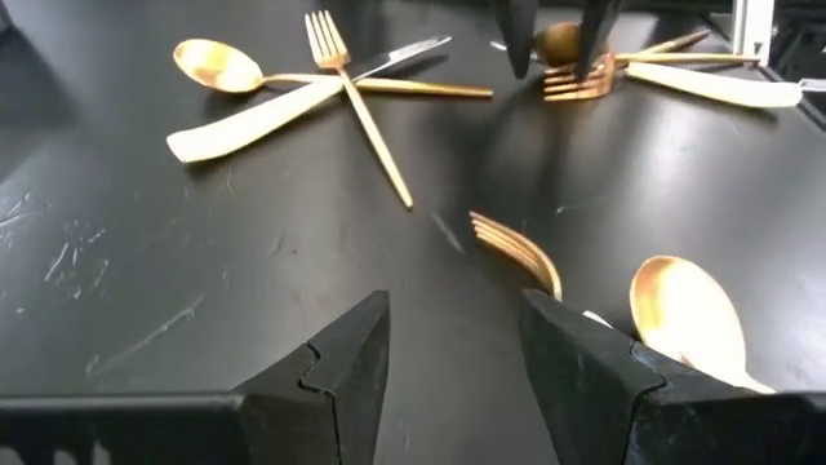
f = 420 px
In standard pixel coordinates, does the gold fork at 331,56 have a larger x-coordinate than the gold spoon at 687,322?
no
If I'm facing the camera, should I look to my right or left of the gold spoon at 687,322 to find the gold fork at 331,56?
right
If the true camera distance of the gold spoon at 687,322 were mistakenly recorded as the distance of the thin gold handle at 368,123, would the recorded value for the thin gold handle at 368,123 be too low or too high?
too low
